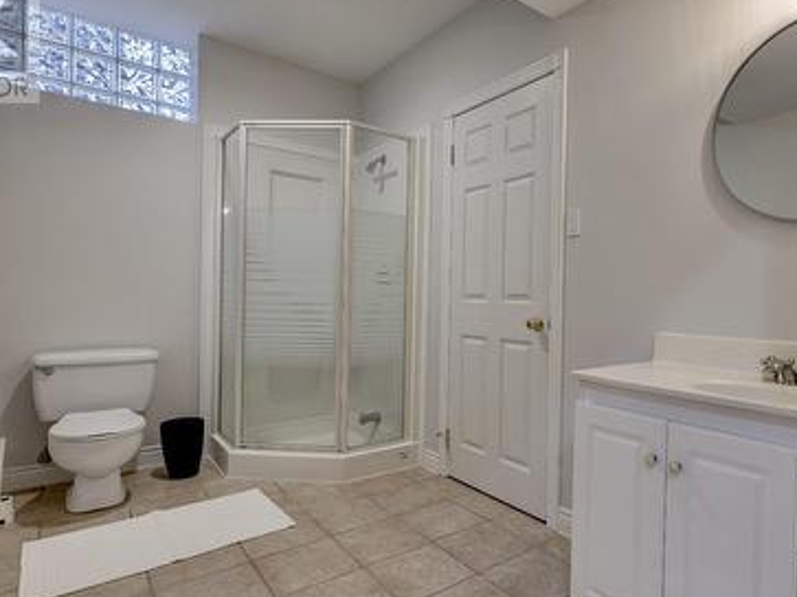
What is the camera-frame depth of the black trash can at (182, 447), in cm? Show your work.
Edge pixels: (183, 416), (182, 479)
Actual span across the line of sight ≈ 35.2 cm
Span in pixels = √((183 - 182)² + (479 - 416)²) = 63 px
Focal length ≈ 480 px
Distance from the camera = focal length · actual span / span in pixels = 480 · 35.2 / 63 = 268.2 cm
